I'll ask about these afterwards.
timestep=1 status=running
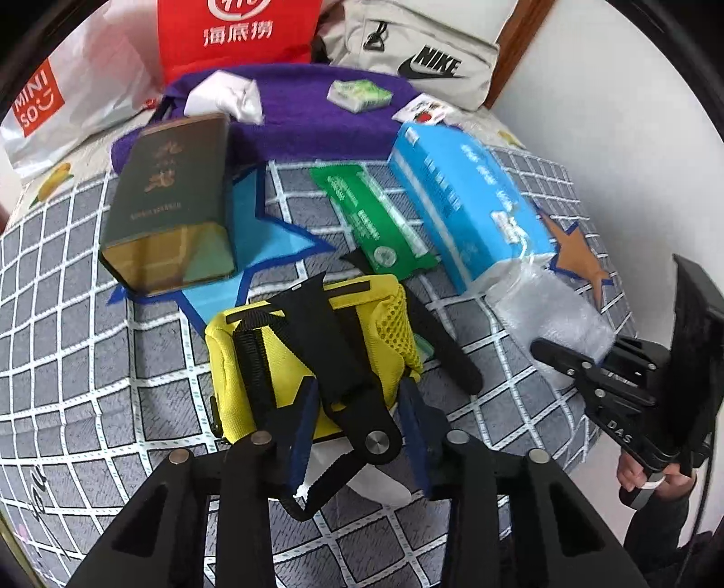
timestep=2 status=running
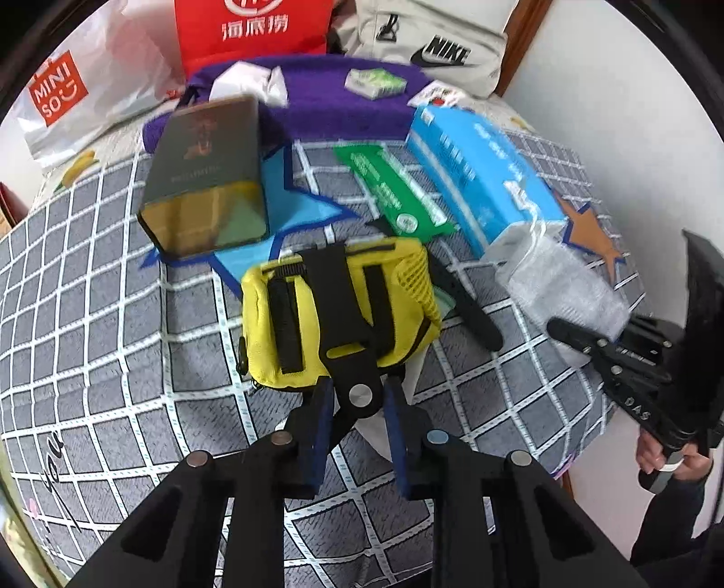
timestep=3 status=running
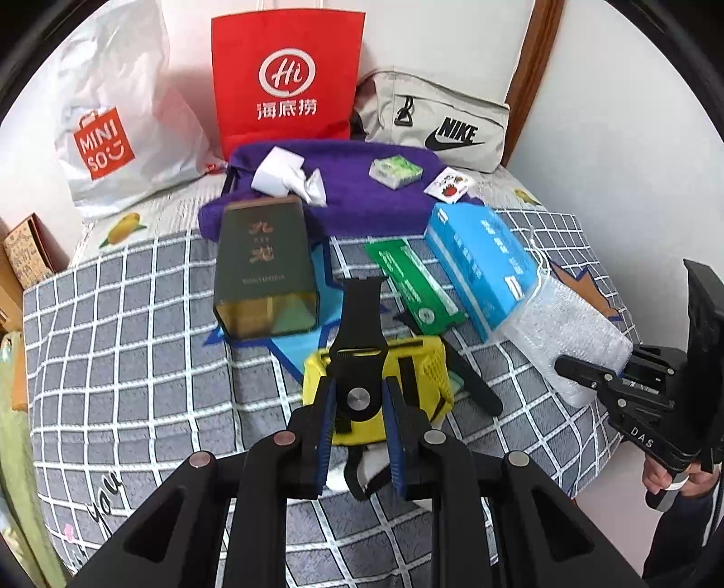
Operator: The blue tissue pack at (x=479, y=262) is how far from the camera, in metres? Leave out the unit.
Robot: 0.245
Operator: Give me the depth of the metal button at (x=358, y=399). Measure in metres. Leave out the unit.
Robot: 0.113
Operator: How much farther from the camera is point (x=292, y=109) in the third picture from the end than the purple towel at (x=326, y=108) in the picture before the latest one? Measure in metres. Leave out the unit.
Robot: 0.054
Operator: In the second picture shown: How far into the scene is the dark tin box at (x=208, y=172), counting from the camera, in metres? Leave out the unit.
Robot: 0.125
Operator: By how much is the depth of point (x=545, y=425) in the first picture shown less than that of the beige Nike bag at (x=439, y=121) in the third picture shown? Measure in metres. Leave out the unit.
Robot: 0.224
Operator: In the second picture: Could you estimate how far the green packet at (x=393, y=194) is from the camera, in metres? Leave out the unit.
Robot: 0.217
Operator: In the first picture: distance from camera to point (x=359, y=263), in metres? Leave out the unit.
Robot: 0.196
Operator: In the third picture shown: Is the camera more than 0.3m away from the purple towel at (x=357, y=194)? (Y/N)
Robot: Y
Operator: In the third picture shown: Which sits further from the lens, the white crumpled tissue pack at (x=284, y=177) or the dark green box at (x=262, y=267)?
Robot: white crumpled tissue pack
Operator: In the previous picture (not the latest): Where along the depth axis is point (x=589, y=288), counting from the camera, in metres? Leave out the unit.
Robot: 0.146
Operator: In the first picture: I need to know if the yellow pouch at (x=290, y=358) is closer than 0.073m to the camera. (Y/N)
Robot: N
